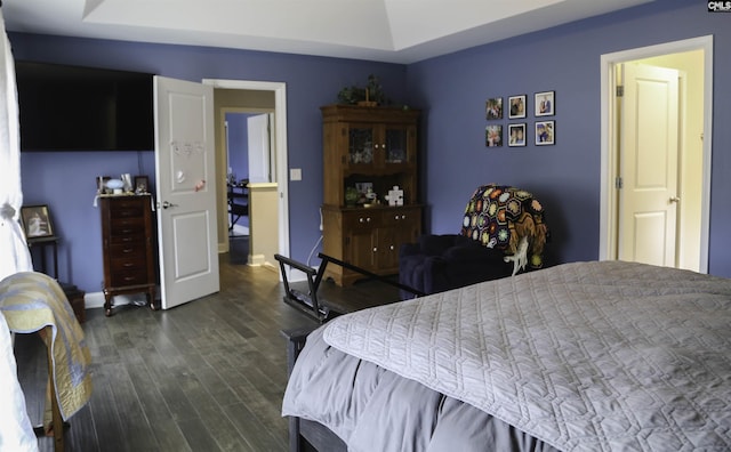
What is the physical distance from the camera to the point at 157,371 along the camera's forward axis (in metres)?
3.72

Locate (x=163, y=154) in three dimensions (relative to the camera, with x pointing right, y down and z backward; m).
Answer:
(-1.70, -0.60, -5.10)

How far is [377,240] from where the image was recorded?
6.26 m

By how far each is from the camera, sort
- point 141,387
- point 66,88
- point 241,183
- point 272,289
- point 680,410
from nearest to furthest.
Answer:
point 680,410
point 141,387
point 66,88
point 272,289
point 241,183

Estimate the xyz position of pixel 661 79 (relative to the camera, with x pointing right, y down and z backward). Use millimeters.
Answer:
(2463, -1220, -5020)

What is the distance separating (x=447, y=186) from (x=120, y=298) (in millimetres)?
3410

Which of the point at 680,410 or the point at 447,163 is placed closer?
the point at 680,410

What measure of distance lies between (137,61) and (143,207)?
4.48 feet

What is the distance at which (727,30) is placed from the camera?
3.99 metres

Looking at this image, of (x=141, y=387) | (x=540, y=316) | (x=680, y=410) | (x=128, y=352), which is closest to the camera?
(x=680, y=410)

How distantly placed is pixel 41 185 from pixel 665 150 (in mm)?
5246

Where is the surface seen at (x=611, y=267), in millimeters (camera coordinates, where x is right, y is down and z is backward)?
(1152, 195, -2826)

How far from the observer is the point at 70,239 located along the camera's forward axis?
17.1 ft

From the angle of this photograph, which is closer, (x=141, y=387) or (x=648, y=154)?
(x=141, y=387)

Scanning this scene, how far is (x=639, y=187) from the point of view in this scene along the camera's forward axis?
4.92 metres

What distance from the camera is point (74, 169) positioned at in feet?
17.0

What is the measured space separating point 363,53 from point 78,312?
3.63 meters

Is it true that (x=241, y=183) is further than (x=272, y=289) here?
Yes

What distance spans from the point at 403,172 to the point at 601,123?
231 cm

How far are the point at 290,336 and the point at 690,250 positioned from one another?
443 centimetres

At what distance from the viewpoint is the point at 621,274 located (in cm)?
268

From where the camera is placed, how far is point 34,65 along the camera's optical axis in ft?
15.5

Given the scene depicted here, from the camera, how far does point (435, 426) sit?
63.2 inches
